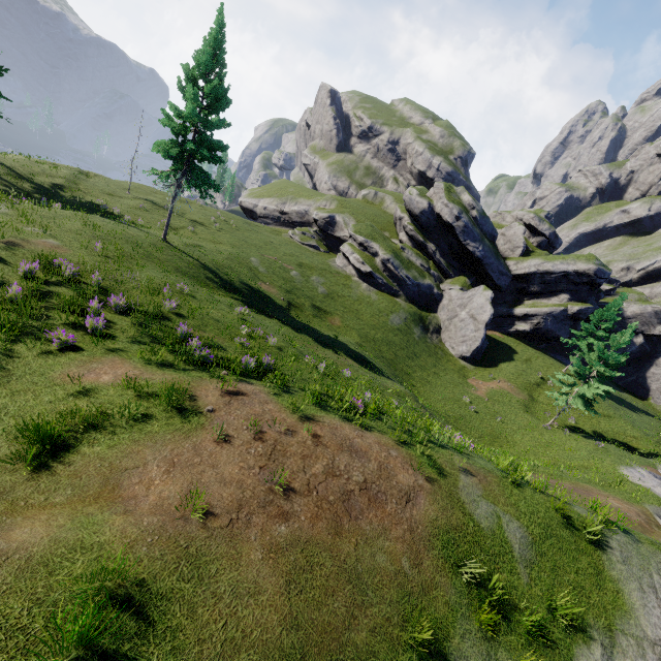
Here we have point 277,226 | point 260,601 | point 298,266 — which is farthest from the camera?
point 277,226

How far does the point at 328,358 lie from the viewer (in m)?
22.5

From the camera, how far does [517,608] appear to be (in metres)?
8.27

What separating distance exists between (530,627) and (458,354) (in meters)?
34.5

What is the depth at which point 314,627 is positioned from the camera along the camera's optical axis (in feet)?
19.4

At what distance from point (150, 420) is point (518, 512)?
11.3 m

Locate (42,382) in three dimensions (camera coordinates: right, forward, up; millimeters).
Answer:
(-7540, 8664, -1367)

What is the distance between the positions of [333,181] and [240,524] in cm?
6689

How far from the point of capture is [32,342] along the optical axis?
9922 millimetres

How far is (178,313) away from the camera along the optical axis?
16.1 metres

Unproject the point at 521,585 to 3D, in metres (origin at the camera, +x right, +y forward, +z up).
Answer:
(5.04, 8.74, -6.73)

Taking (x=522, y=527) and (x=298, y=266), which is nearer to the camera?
(x=522, y=527)

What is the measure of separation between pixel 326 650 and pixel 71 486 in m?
5.74

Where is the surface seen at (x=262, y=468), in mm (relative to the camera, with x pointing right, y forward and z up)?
(-1700, 8305, -3465)

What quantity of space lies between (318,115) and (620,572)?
8287cm

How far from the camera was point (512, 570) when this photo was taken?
8.94m

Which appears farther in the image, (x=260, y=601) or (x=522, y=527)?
(x=522, y=527)

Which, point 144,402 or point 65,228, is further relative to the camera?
point 65,228

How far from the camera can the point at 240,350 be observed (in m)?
15.7

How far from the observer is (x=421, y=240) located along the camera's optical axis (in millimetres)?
45719

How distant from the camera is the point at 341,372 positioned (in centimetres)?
2062

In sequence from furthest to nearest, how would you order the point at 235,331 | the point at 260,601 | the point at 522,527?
1. the point at 235,331
2. the point at 522,527
3. the point at 260,601

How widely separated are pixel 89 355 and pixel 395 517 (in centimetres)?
1013
